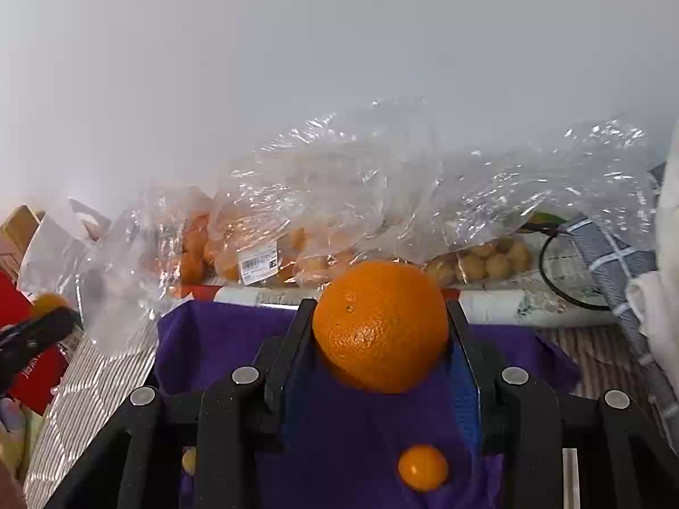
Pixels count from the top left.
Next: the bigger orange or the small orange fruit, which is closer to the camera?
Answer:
The bigger orange.
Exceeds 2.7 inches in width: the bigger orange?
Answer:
No.
